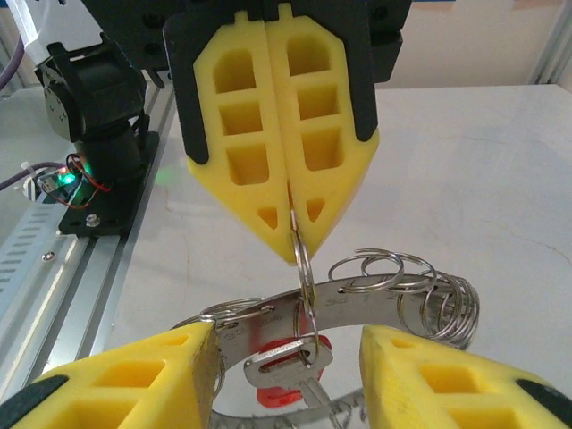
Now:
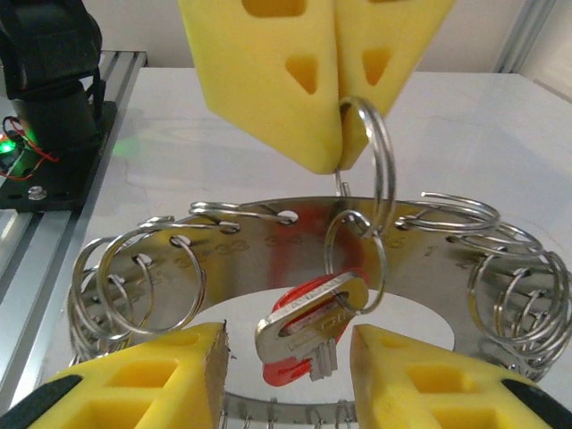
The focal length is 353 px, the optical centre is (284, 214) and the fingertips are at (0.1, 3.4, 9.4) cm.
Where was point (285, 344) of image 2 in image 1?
[268, 378]
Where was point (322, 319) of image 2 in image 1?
[294, 366]
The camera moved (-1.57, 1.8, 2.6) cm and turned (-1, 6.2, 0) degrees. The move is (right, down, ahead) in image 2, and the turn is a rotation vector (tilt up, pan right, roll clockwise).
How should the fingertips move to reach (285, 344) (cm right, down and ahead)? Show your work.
Same point in image 1: (268, 378)
Lens distortion: small
Without the rotation = (268, 378) rotated by (1, -6.2, 0) degrees = (230, 372)
Disparity in x = 230 − 285 = -55 px
Pixels from centre = 230 − 284 = -54 px
Depth = (focal length × move right − pixels from centre × move ahead) ÷ disparity = (353 × (-1.57) − (-54) × 2.6) ÷ (-55) = (-554.21 − (-140.4)) ÷ (-55) = -413.81 ÷ (-55) = 7.5 cm
Right of the camera = (x − centre x) × depth ÷ focal length = (285 − 284) × 7.5 ÷ 353 = 0.0 cm
Down from the camera = (y − centre y) × depth ÷ focal length = (344 − 214) × 7.5 ÷ 353 = 2.8 cm
From the fingertips = (right, down, depth) − fingertips = (0.0, 2.8, 7.5) − (0.1, 3.4, 9.4) = (-0.1, -0.6, -1.9) cm
Between the fingers? maybe
